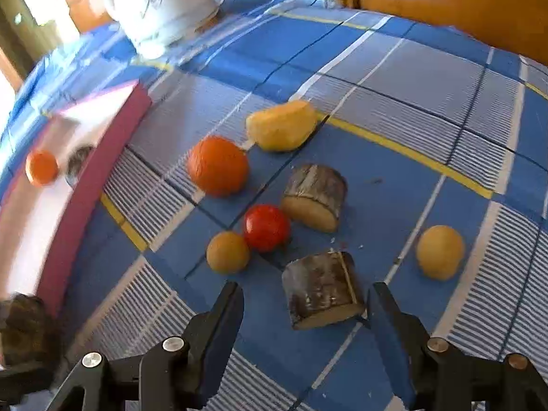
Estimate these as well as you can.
Input: More than 4.9 centimetres wide: is that true of the red fruit located at (265, 223)? True or false?
Output: false
Input: Estimate, in the real 3D scene, the distance from the red fruit located at (265, 223) to the tangerine located at (218, 166). Round it. Spell it out.
Output: five centimetres
